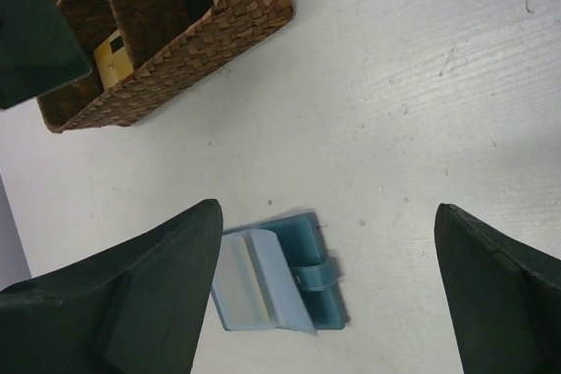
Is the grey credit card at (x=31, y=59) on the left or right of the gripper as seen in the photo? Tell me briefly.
Should be left.
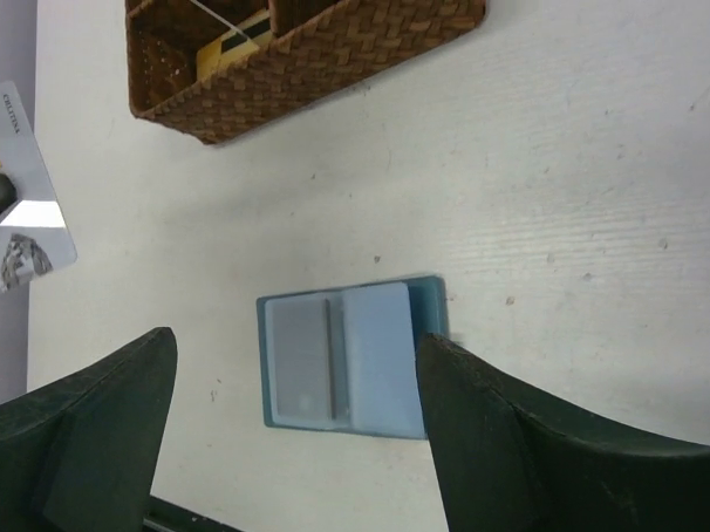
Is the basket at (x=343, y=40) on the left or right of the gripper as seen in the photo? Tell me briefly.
Should be right.
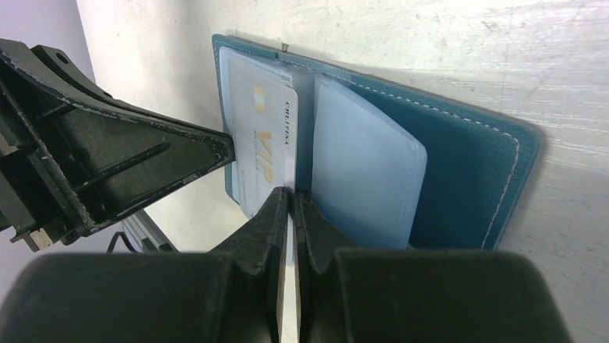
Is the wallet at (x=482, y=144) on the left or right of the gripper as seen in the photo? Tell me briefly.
Should be right.
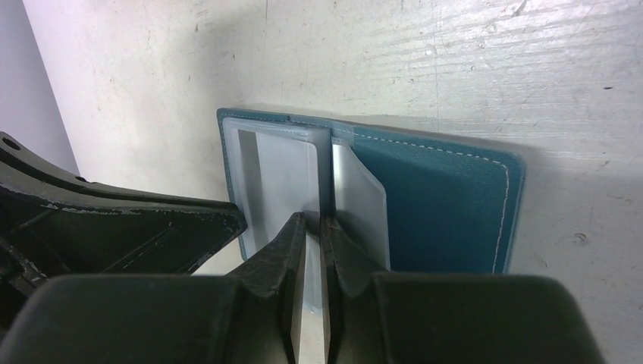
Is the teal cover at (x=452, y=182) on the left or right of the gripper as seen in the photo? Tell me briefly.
Should be right.
